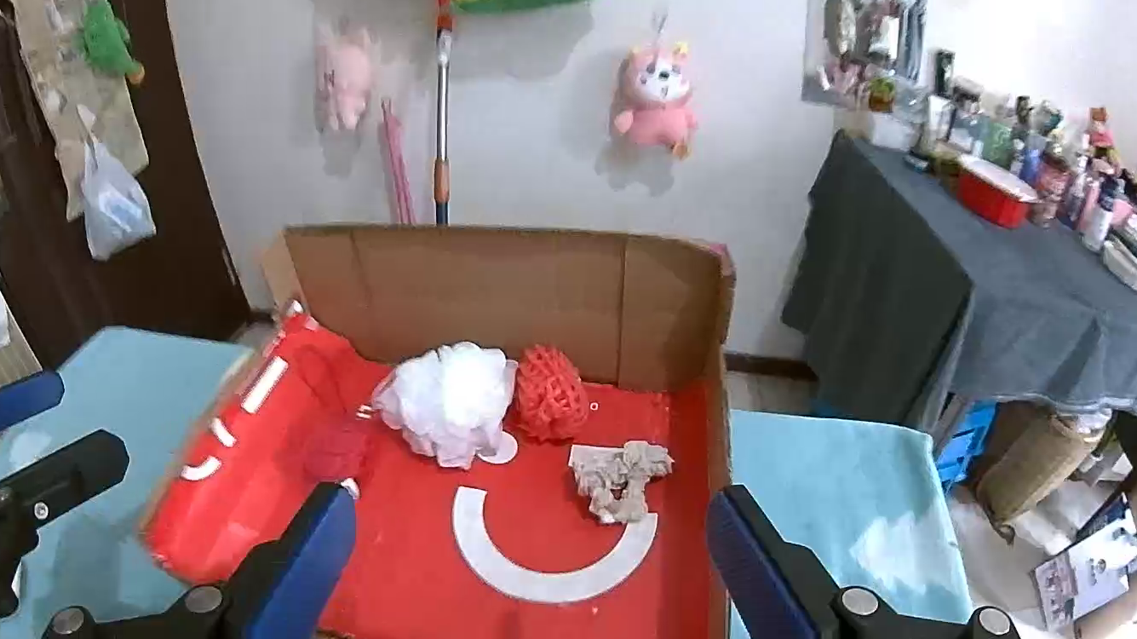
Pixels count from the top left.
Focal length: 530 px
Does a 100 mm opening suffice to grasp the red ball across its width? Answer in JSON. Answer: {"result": true}
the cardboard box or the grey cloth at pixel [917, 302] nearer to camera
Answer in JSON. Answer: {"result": "cardboard box"}
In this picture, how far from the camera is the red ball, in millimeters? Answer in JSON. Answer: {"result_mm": 357}
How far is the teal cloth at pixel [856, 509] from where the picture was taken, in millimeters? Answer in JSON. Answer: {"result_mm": 322}
